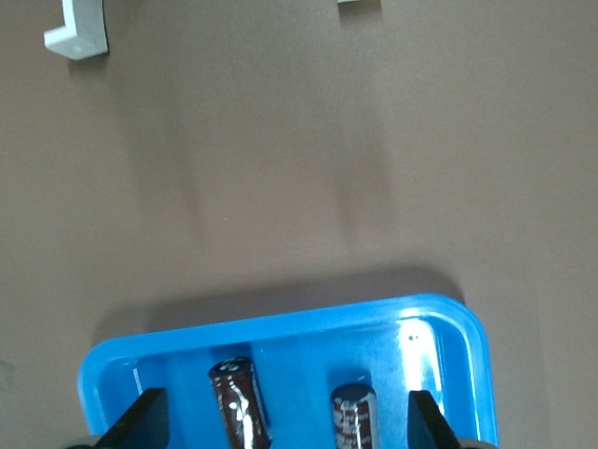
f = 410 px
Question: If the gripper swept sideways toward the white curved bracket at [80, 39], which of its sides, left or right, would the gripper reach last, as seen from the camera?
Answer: left

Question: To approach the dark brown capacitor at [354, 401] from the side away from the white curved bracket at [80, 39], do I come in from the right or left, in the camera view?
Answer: right

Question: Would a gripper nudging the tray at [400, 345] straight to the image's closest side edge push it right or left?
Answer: right

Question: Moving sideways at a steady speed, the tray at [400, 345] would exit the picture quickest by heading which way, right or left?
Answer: right

